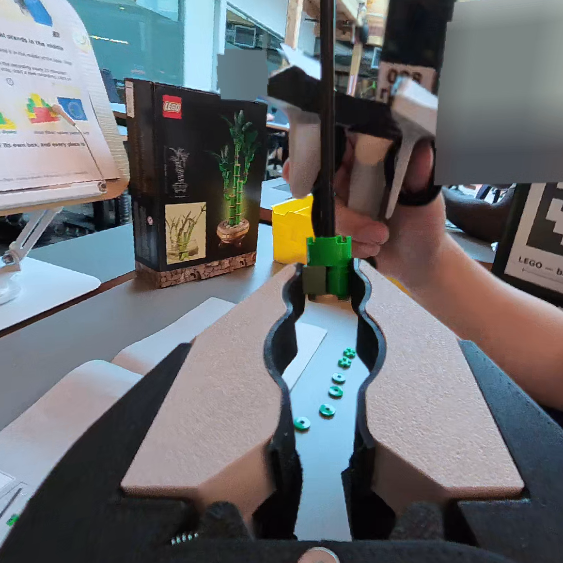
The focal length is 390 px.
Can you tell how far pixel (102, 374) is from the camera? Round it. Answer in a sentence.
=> Pixel (102, 374) has a depth from the camera of 15 inches.
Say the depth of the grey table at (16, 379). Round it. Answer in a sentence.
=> The image puts the grey table at (16, 379) at a depth of 15 inches.
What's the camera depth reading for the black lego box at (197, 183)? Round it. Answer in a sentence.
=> The camera is separated from the black lego box at (197, 183) by 22 inches.
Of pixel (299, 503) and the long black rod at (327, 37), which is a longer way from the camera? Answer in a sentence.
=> Of pixel (299, 503) and the long black rod at (327, 37), the one with the larger depth is pixel (299, 503).
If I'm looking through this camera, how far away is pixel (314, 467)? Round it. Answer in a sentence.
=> The distance from the camera to pixel (314, 467) is 12 inches.
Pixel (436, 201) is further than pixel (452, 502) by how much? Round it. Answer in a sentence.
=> Pixel (436, 201) sits deeper in the scene than pixel (452, 502), by 8 inches.
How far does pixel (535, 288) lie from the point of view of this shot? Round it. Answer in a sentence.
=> In this image, the depth of pixel (535, 288) is roughly 27 inches.
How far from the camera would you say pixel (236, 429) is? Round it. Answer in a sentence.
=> The estimated depth of pixel (236, 429) from the camera is 3 inches.
